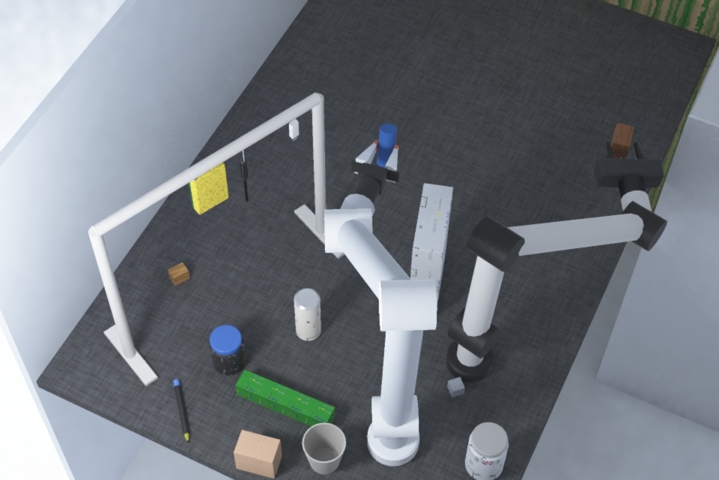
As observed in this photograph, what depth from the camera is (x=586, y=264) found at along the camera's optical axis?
276.5cm

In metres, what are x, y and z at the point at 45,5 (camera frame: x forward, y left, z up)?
(4.230, 1.061, 0.790)

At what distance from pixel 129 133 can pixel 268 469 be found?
73.5cm

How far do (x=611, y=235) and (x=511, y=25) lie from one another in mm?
905

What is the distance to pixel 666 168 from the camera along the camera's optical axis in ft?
11.80

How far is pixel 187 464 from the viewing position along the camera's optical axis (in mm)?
3297

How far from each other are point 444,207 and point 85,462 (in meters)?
1.12

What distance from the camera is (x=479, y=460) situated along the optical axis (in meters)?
2.40

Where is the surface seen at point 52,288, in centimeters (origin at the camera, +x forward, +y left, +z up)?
(250.3, 61.3, -9.7)

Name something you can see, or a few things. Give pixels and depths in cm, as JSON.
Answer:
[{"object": "block", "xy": [178, 274], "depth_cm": 270.5}, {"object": "marker", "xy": [181, 409], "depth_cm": 254.3}]

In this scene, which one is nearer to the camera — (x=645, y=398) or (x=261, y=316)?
(x=261, y=316)

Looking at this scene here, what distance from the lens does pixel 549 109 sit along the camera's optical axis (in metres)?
3.01

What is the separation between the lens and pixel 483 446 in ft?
7.82

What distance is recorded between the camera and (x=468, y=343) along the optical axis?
8.174 ft

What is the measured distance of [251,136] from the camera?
92.83 inches

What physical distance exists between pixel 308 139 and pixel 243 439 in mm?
817

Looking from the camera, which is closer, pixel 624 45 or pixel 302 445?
pixel 302 445

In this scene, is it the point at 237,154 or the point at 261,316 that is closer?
the point at 261,316
